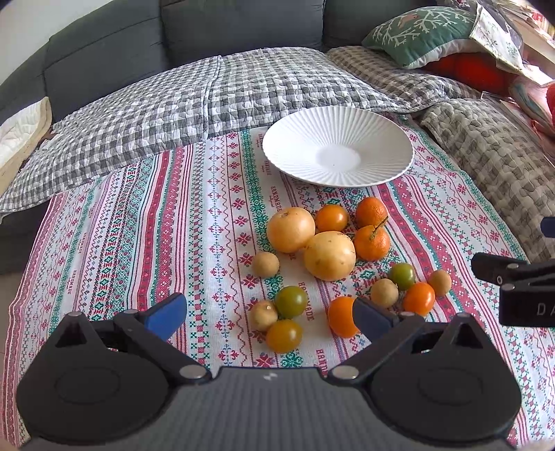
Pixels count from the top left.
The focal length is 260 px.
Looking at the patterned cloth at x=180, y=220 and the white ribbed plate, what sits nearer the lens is the patterned cloth.
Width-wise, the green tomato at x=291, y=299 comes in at 2.9 cm.
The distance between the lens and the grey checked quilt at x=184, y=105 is 42.8 cm.
